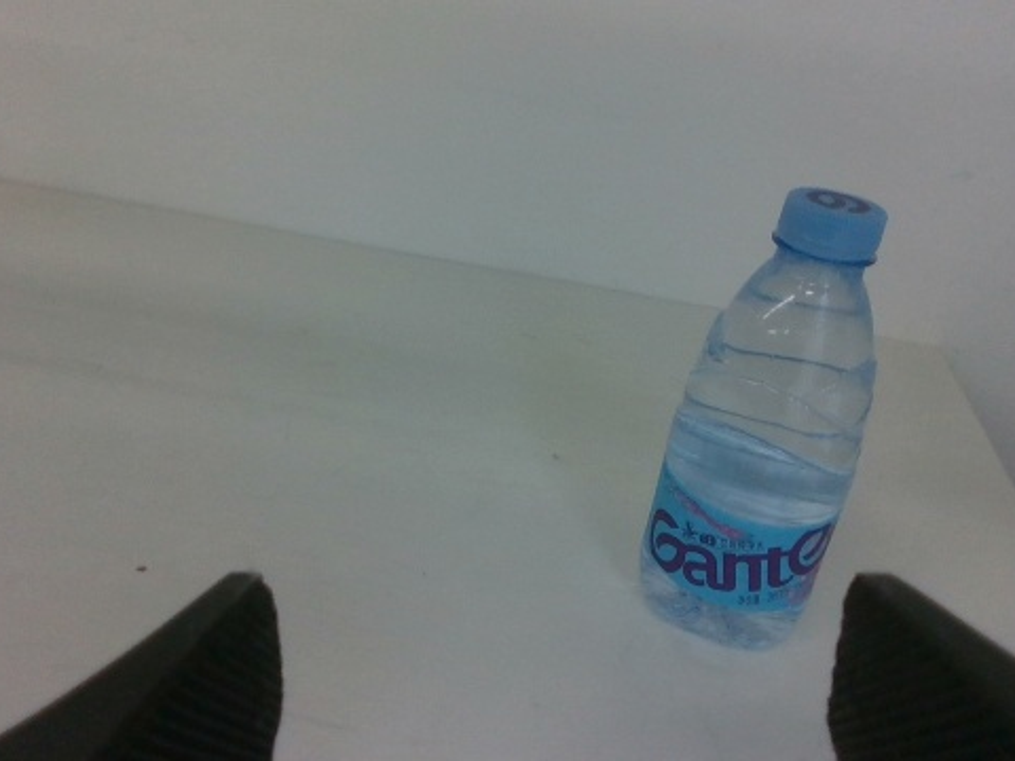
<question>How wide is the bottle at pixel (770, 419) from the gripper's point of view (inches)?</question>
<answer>2.4 in</answer>
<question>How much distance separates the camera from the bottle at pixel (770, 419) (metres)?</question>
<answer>0.314 m</answer>
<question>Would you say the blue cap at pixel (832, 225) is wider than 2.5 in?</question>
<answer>no</answer>
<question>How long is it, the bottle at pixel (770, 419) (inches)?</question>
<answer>6.5 in</answer>
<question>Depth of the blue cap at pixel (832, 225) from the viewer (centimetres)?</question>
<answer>29.0 cm</answer>
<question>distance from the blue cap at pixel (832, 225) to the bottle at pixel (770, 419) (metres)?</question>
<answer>0.066 m</answer>
